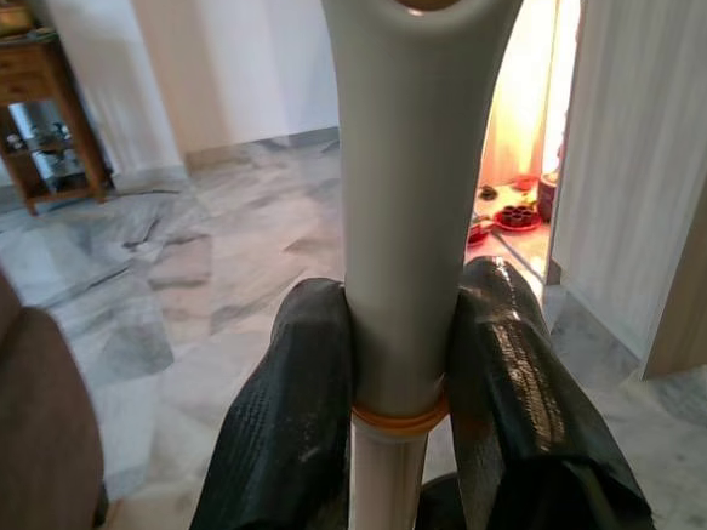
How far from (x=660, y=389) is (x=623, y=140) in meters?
0.516

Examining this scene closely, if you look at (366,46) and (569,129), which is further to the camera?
(569,129)

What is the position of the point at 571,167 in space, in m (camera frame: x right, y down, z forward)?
(0.509, -0.226, 1.147)

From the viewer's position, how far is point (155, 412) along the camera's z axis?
3.643ft

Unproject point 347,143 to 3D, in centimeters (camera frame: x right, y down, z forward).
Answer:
(-0.1, -1.7, 7.1)

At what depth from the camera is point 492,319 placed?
0.261 feet

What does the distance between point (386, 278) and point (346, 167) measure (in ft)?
0.060

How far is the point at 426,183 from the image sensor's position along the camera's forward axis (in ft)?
0.226

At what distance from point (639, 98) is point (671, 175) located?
6.19 inches

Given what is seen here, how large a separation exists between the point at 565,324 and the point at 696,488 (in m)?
0.450

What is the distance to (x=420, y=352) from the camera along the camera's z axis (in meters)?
0.088

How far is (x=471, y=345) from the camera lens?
0.080 m

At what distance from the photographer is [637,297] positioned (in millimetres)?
1007

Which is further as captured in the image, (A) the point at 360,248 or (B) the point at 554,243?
(B) the point at 554,243

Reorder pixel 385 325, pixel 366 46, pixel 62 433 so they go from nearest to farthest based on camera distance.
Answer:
1. pixel 366 46
2. pixel 385 325
3. pixel 62 433

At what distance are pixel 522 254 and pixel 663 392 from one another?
57.4cm

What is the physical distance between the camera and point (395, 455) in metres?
0.106

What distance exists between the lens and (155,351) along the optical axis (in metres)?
1.294

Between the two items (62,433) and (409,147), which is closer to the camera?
(409,147)

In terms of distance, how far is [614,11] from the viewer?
3.055ft

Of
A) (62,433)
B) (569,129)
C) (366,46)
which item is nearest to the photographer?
(366,46)

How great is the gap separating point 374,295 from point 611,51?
1.089 meters

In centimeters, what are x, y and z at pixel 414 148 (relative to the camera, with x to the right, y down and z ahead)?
(0.8, -1.6, 6.6)
